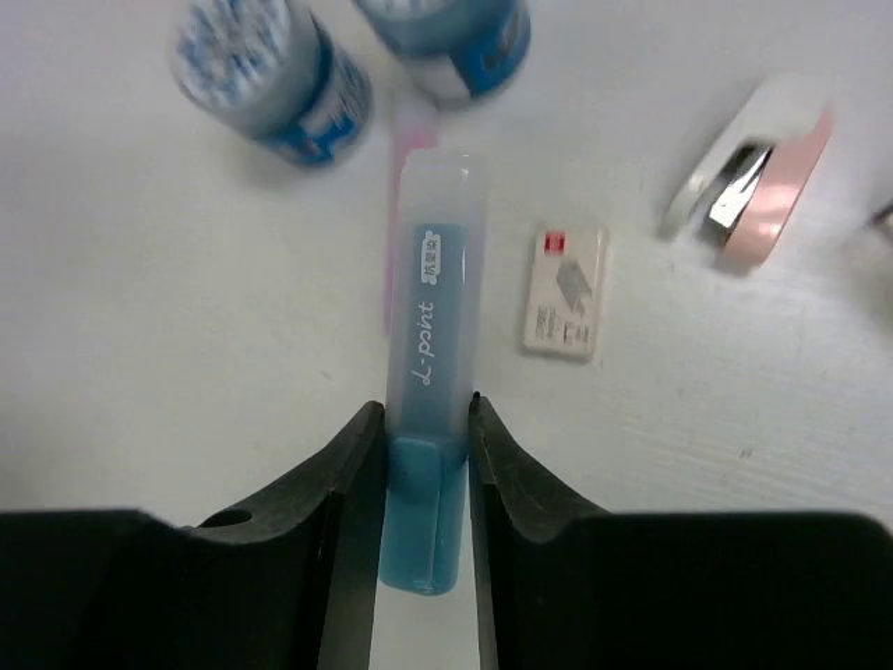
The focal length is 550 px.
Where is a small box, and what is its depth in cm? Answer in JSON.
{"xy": [568, 258], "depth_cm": 23.6}
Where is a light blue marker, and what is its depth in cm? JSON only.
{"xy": [438, 271], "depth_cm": 13.0}
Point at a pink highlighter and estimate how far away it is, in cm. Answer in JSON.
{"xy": [413, 112], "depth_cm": 27.9}
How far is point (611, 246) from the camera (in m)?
0.245
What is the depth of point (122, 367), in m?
0.331
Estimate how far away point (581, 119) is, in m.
0.252
